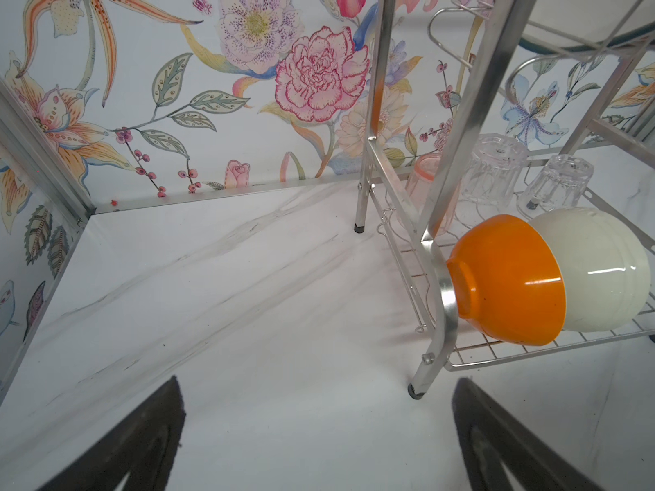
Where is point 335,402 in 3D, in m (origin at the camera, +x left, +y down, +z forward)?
(-0.008, 0.152, 0.292)

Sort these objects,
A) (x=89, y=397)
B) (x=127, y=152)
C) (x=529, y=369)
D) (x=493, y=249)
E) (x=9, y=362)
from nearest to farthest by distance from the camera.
(x=493, y=249) < (x=89, y=397) < (x=529, y=369) < (x=9, y=362) < (x=127, y=152)

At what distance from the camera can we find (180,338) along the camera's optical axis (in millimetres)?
327

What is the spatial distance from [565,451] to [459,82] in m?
0.526

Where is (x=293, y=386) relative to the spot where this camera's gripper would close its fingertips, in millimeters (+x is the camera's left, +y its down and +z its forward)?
(33, 93, 204)

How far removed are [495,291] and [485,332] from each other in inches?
1.79

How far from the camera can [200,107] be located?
1.403 feet

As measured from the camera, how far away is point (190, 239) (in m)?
0.425

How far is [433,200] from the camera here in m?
0.203

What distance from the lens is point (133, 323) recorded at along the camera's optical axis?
1.103ft

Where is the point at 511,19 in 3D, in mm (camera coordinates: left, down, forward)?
(-83, -96, 125)

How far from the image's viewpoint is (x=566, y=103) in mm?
607

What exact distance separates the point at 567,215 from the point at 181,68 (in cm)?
49.9

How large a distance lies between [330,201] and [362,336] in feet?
0.777

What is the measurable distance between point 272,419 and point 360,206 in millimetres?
275

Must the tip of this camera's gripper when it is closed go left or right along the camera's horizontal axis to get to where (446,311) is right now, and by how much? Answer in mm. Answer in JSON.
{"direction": "right", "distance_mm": 91}

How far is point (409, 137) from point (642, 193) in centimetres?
43.3

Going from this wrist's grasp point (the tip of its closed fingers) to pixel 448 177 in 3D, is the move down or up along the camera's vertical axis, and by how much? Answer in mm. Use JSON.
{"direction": "up", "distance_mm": 91}

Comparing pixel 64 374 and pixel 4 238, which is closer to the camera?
pixel 64 374

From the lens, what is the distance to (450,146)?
177 mm

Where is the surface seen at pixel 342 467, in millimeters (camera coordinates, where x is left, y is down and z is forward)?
(-13, 190, 259)

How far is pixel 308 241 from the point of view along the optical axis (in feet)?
1.408

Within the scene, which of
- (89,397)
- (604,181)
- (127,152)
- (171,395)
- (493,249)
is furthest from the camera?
(604,181)

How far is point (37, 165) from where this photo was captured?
1.304 feet

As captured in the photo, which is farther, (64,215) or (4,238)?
(64,215)

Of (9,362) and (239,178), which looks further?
(239,178)

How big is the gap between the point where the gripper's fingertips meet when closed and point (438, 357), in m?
0.170
